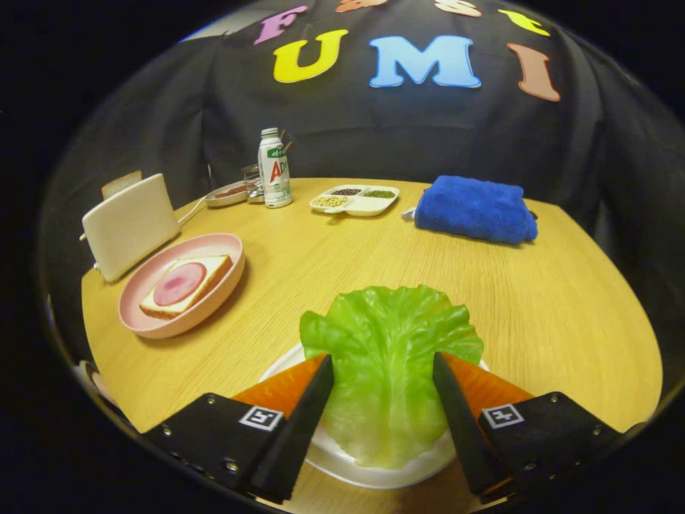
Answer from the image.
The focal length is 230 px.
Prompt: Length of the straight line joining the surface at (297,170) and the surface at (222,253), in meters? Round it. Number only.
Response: 0.53

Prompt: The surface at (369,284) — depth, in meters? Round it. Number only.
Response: 0.23

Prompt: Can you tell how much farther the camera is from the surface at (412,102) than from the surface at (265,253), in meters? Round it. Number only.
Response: 0.15

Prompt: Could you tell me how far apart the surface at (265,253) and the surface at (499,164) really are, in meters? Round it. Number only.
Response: 0.61

